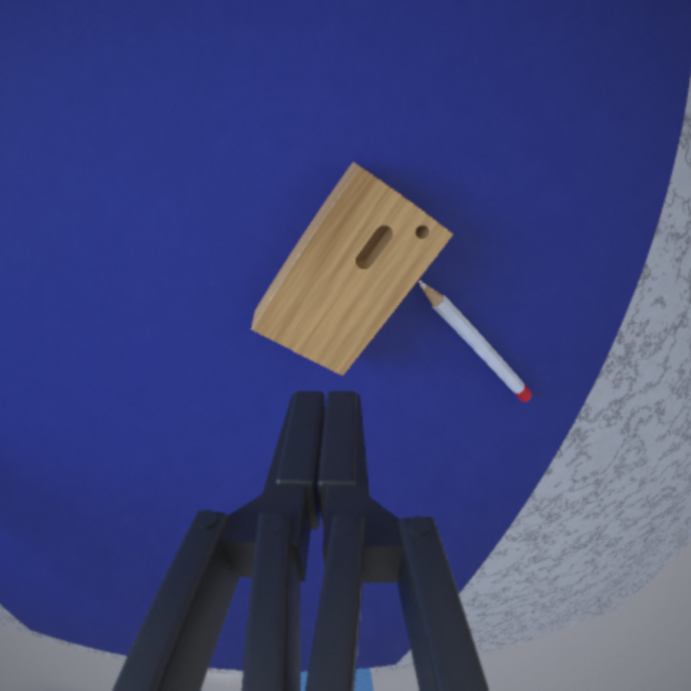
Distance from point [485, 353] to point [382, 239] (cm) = 11.1
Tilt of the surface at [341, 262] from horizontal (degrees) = 0
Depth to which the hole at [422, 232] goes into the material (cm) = 1.2
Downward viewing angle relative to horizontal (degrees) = 59
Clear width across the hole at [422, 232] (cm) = 0.8
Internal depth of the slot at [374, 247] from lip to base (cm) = 1.4
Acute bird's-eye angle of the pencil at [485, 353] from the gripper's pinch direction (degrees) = 46
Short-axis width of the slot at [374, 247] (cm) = 1.0
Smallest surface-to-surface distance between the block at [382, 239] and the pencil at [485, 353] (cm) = 1.0
